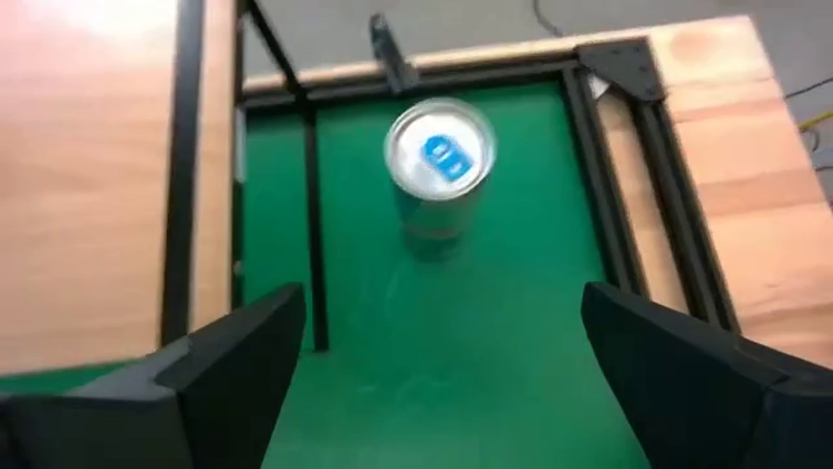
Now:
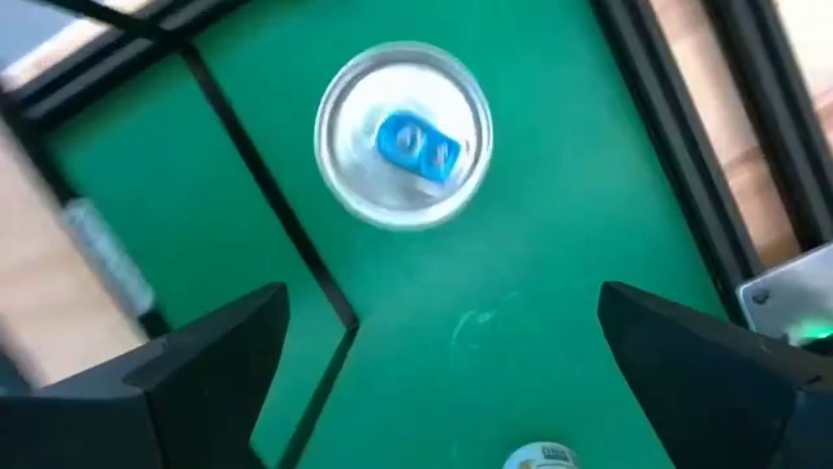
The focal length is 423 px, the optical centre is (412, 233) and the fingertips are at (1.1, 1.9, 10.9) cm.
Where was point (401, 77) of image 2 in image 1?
[444, 122]
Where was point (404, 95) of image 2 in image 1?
[444, 130]
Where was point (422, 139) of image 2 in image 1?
[449, 152]
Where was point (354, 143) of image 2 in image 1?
[409, 145]
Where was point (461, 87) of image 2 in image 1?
[477, 134]
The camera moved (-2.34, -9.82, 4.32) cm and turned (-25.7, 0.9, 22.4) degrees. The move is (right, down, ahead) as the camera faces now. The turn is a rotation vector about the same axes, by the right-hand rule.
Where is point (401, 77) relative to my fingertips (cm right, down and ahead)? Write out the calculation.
Same point in image 1: (444, 122)
Lens distortion: small
With the camera's turn undone = (444, 122) rotated by (25.7, -0.9, -22.4) degrees = (344, -125)
Parallax in y = -125 - 77 = -202 px
Pixels from centre = -125 - 233 = -358 px
Depth = (focal length * move down - pixels from centre * move ahead) / parallax = (423 * (-9.82) - (-358) * 4.32) / (-202) = (-4153.86 - (-1546.56)) / (-202) = -2607.3 / (-202) = 12.9 cm
Right of the camera = (x - centre x) * depth / focal length = (401 - 412) * 12.9 / 423 = -0.3 cm
Down from the camera = (y - centre y) * depth / focal length = (77 - 233) * 12.9 / 423 = -4.8 cm
Offset = (right, down, depth) - fingertips = (-0.3, -4.8, 12.9) - (1.1, 1.9, 10.9) = (-1.4, -6.7, 2.0) cm
Is that point where the fingertips would close? no
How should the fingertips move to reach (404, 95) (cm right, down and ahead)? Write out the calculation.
Same point in image 1: (444, 130)
Lens distortion: small
With the camera's turn undone = (444, 130) rotated by (25.7, -0.9, -22.4) degrees = (349, -113)
Parallax in y = -113 - 95 = -208 px
Pixels from centre = -113 - 233 = -346 px
Depth = (focal length * move down - pixels from centre * move ahead) / parallax = (423 * (-9.82) - (-346) * 4.32) / (-208) = (-4153.86 - (-1494.72)) / (-208) = -2659.14 / (-208) = 12.8 cm
Right of the camera = (x - centre x) * depth / focal length = (404 - 412) * 12.8 / 423 = -0.2 cm
Down from the camera = (y - centre y) * depth / focal length = (95 - 233) * 12.8 / 423 = -4.2 cm
Offset = (right, down, depth) - fingertips = (-0.2, -4.2, 12.8) - (1.1, 1.9, 10.9) = (-1.3, -6.1, 1.9) cm
Is that point where the fingertips would close? no
